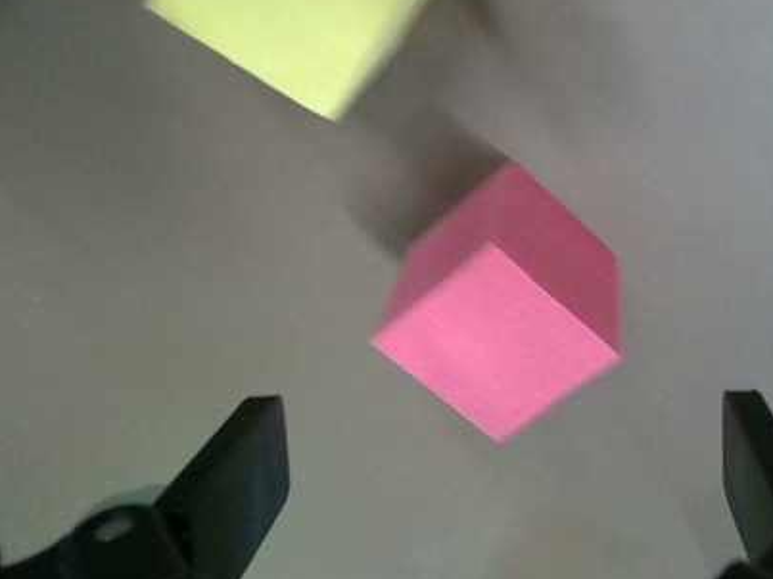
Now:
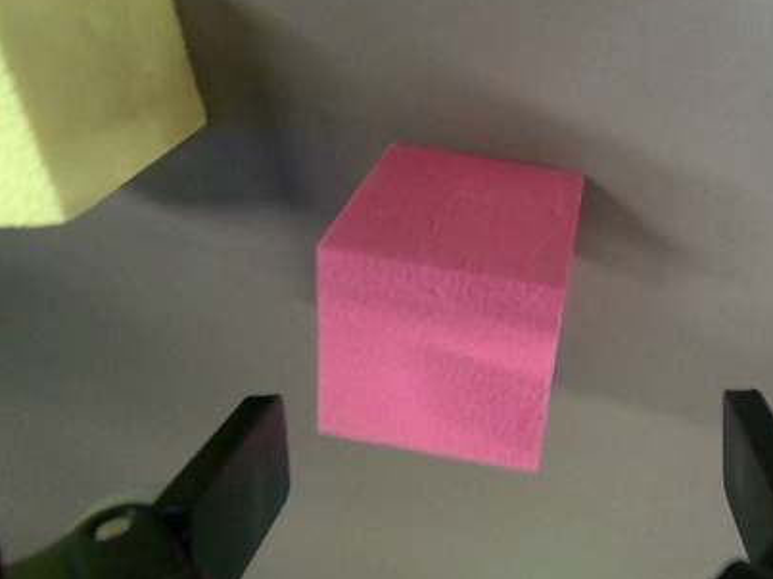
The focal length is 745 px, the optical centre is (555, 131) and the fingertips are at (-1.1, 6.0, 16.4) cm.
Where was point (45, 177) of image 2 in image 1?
[345, 81]
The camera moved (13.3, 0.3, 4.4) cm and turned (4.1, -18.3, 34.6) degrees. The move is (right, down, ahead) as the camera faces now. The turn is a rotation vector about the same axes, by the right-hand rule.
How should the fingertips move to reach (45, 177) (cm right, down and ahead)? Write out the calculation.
In image 1: (345, 81)
Lens distortion: small
With the camera's turn undone = (345, 81) rotated by (-4.1, 18.3, -34.6) degrees = (598, 187)
Disparity in x = 598 − 45 = 553 px
Pixels from centre = 598 − 555 = 43 px
Depth = (focal length × move right − pixels from centre × move ahead) ÷ disparity = (745 × 13.3 − 43 × 4.4) ÷ 553 = (9908.5 − 189.2) ÷ 553 = 9719.3 ÷ 553 = 17.6 cm
Right of the camera ≈ -12.2 cm
Down from the camera ≈ 1.1 cm
Offset = (right, down, depth) − fingertips = (-12.2, 1.1, 17.6) − (-1.1, 6.0, 16.4) = (-11.1, -4.9, 1.2) cm
Would the fingertips close on that exact spot? no
